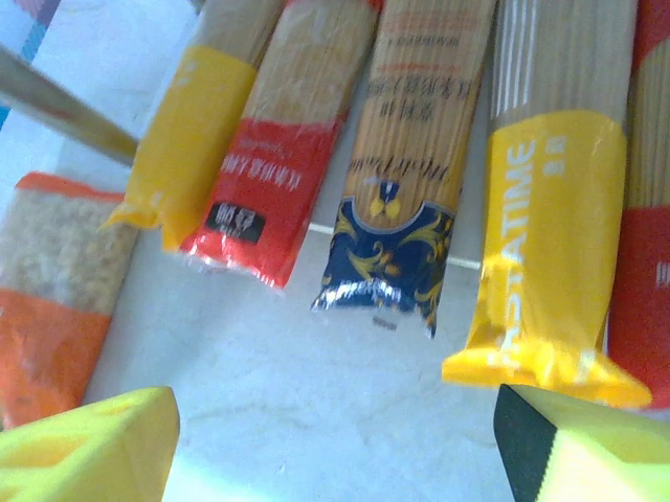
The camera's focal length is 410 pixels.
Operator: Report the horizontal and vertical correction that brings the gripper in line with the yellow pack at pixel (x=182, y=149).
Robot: 10.8 centimeters left and 0.9 centimeters up
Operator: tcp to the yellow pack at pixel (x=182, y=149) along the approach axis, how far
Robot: 22.8 centimeters
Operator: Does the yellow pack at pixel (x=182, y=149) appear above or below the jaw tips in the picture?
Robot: above
